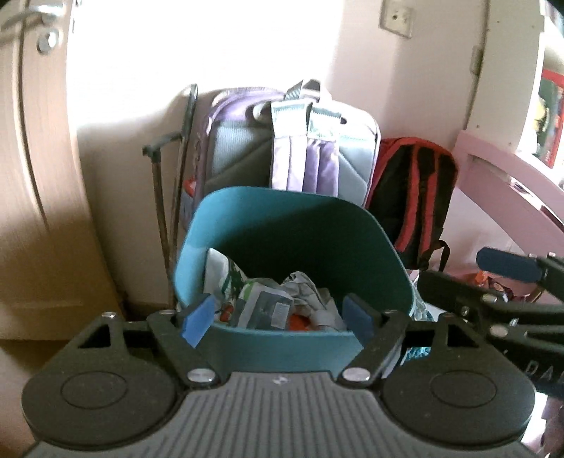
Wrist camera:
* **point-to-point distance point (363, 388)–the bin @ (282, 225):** 33 centimetres
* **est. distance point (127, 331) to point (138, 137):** 57 centimetres
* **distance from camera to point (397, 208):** 58 centimetres
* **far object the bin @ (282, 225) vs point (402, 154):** Point (402, 154)
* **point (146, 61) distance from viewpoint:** 42 centimetres
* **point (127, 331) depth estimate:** 8 centimetres
